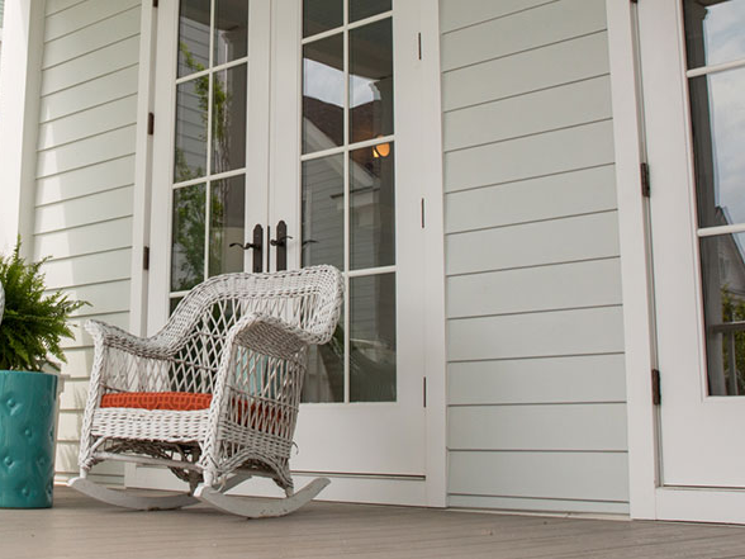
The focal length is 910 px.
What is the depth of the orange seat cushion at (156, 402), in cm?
268.4
